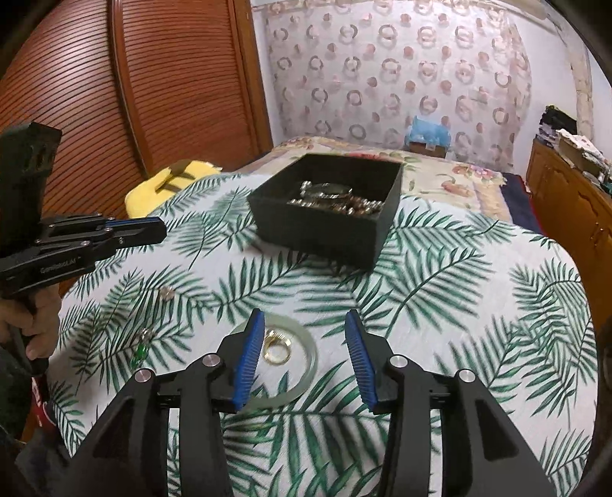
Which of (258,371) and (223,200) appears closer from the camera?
(258,371)

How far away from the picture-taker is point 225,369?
0.070 meters

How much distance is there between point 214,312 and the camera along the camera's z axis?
194 millimetres

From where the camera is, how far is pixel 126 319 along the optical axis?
0.638 feet

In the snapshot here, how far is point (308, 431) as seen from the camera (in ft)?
0.380

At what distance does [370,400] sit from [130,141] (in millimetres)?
1035

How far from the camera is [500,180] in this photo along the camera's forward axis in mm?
877

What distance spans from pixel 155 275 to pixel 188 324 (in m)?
0.101

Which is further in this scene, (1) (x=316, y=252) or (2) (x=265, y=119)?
(2) (x=265, y=119)

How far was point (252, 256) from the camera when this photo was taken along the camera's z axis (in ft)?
0.788

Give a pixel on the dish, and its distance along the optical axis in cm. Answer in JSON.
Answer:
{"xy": [305, 343], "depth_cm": 16.3}

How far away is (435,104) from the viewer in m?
1.374

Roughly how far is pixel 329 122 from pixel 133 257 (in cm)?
208.1

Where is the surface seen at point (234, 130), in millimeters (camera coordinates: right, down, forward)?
(-383, -694, 1112)

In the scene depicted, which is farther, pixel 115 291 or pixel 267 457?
pixel 115 291

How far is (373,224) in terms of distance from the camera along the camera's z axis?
0.167m

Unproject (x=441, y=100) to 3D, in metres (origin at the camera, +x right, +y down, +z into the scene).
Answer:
(1.091, -1.257, 1.323)

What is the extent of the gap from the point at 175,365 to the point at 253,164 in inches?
45.05

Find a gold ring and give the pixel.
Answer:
[275,351]
